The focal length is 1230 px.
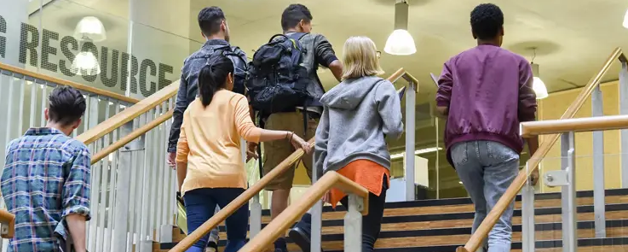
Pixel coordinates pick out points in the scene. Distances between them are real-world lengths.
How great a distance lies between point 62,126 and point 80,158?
0.63 ft

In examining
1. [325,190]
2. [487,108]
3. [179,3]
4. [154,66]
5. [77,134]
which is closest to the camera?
[325,190]

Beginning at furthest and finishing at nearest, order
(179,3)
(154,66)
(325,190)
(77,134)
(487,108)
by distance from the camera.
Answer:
(179,3)
(154,66)
(77,134)
(487,108)
(325,190)

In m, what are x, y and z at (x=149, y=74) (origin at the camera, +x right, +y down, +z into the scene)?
(-1.41, -0.44, 10.53)

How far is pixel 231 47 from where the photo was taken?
7.04 m

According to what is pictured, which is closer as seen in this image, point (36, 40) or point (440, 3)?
point (36, 40)

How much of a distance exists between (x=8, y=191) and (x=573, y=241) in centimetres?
217

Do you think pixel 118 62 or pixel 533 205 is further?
pixel 118 62

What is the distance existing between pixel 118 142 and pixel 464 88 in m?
2.58

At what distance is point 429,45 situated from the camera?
617 inches

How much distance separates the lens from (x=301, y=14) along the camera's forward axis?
694cm

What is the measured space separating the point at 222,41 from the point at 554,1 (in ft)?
24.6

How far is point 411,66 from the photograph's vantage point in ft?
55.4

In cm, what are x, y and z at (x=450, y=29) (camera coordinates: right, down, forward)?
(165, -116, 1496)

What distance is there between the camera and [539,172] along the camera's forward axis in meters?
4.98

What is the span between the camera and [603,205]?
4571 millimetres

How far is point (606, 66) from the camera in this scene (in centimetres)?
790

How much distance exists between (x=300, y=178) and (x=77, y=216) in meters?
18.7

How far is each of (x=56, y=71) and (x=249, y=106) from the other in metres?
3.46

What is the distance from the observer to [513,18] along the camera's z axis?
14.4 metres

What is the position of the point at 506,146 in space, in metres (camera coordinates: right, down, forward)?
(0.88, 0.09, 5.63)

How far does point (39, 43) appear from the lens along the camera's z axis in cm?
982
